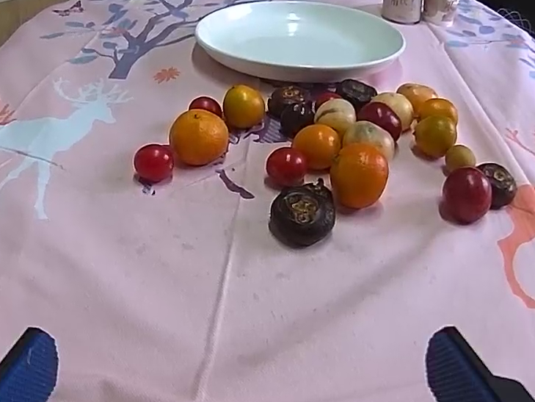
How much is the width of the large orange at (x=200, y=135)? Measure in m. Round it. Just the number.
0.05
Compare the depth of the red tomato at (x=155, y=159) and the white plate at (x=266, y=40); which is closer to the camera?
red tomato
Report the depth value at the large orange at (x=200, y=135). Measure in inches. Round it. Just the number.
14
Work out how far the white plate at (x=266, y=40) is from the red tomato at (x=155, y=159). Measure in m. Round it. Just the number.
0.30
